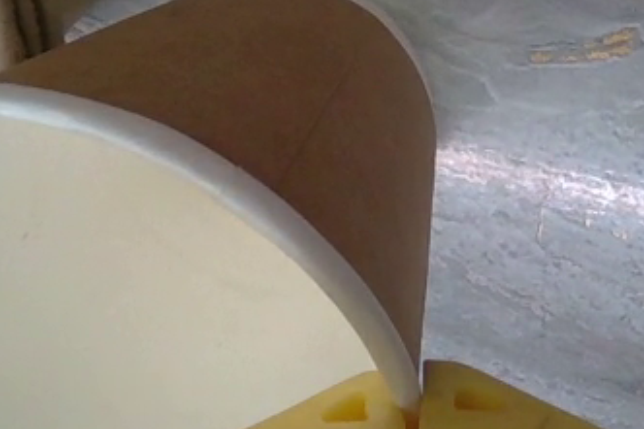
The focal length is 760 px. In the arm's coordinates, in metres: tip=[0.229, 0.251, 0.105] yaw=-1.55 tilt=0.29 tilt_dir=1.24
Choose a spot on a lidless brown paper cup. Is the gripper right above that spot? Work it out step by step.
Lidless brown paper cup: pixel (266, 123)
Where the gripper would land: (514, 144)
Error right in the image ≈ -0.015 m
Error up in the image ≈ 0.037 m
Image right, in the arm's axes = (cos(yaw), sin(yaw)) = (cos(-1.55), sin(-1.55)) = (0.021, -1.000)
Image up, in the arm's axes = (-sin(yaw), cos(yaw)) = (1.000, 0.021)
Move = error right × image right + error up × image up = -0.015 × (0.021, -1.000) + 0.037 × (1.000, 0.021) = (0.037, 0.016) m
New position = tip + move = (0.229, 0.251) + (0.037, 0.016) = (0.266, 0.267) m
Distance to move = √(0.037² + 0.016²) = 0.040 m
Lined up (within 0.02 m)? 0.040 ≥ 0.02, so no
